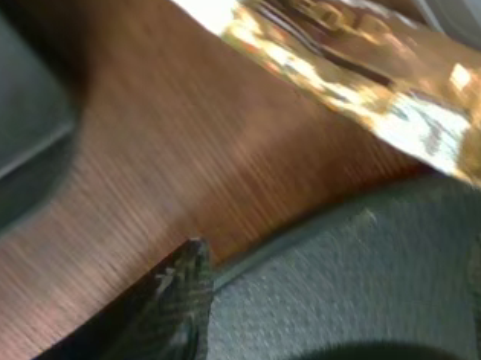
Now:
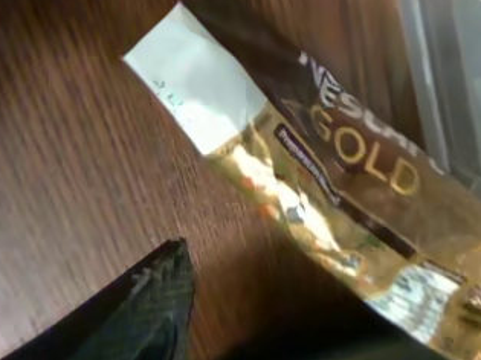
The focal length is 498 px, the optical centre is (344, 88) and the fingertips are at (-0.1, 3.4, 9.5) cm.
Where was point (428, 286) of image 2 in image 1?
[429, 118]
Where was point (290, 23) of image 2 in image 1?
out of view
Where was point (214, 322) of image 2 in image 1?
[292, 190]
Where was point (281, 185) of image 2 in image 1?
[272, 45]
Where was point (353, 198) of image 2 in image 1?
[333, 49]
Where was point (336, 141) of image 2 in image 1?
[314, 13]
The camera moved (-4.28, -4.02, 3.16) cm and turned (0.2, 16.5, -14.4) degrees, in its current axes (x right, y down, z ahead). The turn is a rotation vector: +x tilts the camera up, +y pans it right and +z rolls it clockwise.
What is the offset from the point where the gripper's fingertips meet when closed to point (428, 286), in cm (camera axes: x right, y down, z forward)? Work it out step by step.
Same point in image 1: (429, 118)
Lens distortion: small
Without the rotation = (429, 118) rotated by (-0.2, -16.5, 14.4) degrees = (276, 122)
Shift in y = 122 - 286 = -164 px
Pixels from centre = 122 - 88 = 34 px
Depth = (focal length * move down - pixels from centre * move ahead) / shift = (498 * (-4.02) - 34 * 3.16) / (-164) = (-2001.96 - 107.44) / (-164) = -2109.4 / (-164) = 12.9 cm
Right of the camera = (x - centre x) * depth / focal length = (428 - 344) * 12.9 / 498 = 2.2 cm
Down from the camera = (y - centre y) * depth / focal length = (286 - 88) * 12.9 / 498 = 5.1 cm
From the fingertips = (right, down, depth) - fingertips = (2.2, 5.1, 12.9) - (-0.1, 3.4, 9.5) = (2.3, 1.7, 3.4) cm
Between the fingers? no
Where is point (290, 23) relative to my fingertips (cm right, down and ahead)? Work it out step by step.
Same point in image 1: out of view, so can't triangulate
Depth: about 12.6 cm
Right of the camera = (x - centre x) * depth / focal length = (290 - 344) * 12.6 / 498 = -1.4 cm
Down from the camera = (y - centre y) * depth / focal length = (23 - 88) * 12.6 / 498 = -1.6 cm
From the fingertips = (right, down, depth) - fingertips = (-1.4, -1.6, 12.6) - (-0.1, 3.4, 9.5) = (-1.3, -5.0, 3.1) cm
Between the fingers? no
